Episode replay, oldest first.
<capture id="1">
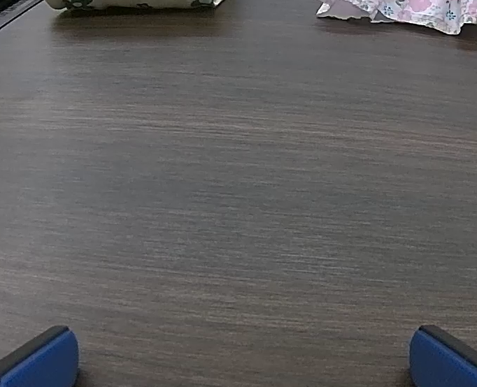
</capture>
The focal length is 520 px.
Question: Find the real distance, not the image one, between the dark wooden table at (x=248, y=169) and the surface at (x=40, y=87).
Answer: About 6.5 in

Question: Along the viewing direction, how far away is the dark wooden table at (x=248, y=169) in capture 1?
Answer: About 9.2 in

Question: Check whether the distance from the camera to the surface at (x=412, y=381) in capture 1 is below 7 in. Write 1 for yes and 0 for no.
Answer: 1

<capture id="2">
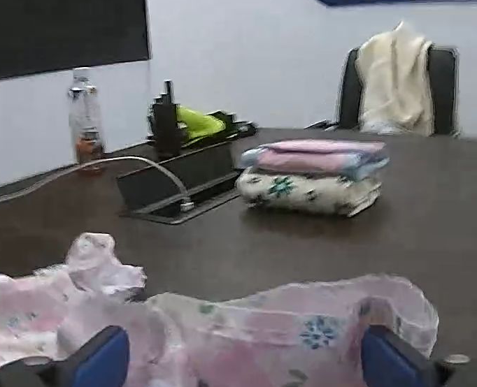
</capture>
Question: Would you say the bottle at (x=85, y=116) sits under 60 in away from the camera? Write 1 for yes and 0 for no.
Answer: 1

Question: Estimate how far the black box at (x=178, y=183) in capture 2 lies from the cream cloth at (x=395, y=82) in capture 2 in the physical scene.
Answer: About 53.4 in

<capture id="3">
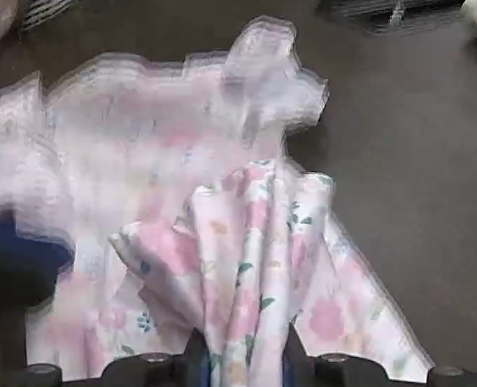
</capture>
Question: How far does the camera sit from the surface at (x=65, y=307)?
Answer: About 8.3 in

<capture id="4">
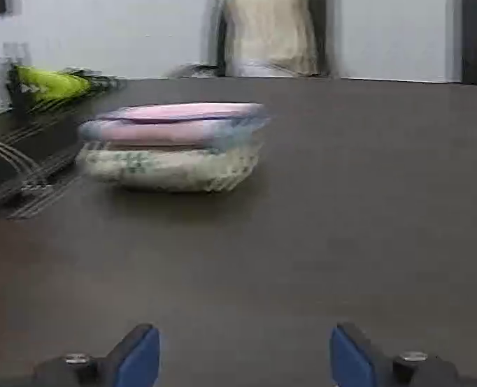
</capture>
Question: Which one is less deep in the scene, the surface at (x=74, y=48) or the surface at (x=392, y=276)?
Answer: The surface at (x=392, y=276)

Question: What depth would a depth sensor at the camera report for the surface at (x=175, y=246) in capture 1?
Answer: About 7.6 in

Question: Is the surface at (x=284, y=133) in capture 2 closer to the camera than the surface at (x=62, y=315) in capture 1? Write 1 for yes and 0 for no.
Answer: 0

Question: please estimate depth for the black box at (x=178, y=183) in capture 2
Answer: About 31.2 in

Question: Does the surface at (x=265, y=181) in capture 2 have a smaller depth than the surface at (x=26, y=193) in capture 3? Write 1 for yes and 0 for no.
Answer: 0

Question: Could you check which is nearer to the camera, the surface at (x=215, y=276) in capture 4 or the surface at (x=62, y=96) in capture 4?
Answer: The surface at (x=215, y=276) in capture 4

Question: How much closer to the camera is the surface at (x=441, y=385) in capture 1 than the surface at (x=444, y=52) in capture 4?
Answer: 89.3 in

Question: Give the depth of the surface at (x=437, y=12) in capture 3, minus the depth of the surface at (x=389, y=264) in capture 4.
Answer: 6.3 in

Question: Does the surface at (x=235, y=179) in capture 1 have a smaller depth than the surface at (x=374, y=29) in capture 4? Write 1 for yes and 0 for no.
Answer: 1

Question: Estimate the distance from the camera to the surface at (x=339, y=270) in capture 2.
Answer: About 19.4 in

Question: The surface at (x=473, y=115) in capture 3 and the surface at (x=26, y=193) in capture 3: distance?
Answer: About 12.1 in

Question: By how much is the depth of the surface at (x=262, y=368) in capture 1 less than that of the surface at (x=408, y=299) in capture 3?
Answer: 2.8 in

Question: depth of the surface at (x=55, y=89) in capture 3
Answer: About 16.8 in

